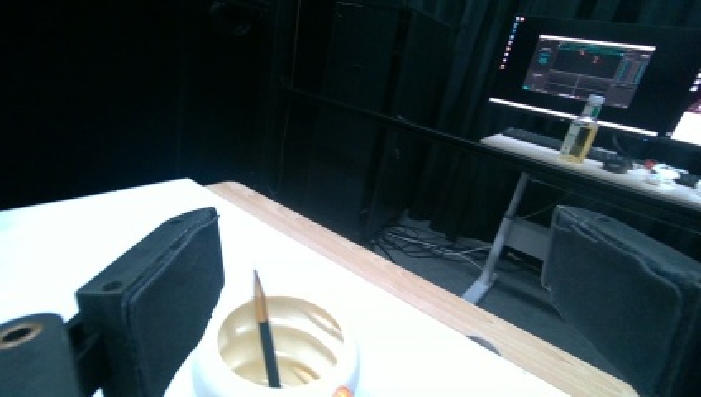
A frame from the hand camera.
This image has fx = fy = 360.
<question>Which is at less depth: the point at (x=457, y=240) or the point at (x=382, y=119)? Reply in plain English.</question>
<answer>In the depth comparison of the point at (x=457, y=240) and the point at (x=382, y=119), the closer one is the point at (x=382, y=119).</answer>
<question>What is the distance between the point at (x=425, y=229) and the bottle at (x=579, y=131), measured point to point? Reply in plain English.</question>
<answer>A straight line from the point at (x=425, y=229) to the bottle at (x=579, y=131) would be 124.9 cm long.</answer>
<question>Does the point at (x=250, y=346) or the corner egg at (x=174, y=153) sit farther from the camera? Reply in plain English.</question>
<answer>This photo doesn't show any corner egg.</answer>
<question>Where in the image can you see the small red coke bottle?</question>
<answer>I don't see the small red coke bottle anywhere in the frame.</answer>
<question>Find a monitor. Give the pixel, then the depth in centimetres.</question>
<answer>(x=591, y=70), 130.7 cm</answer>
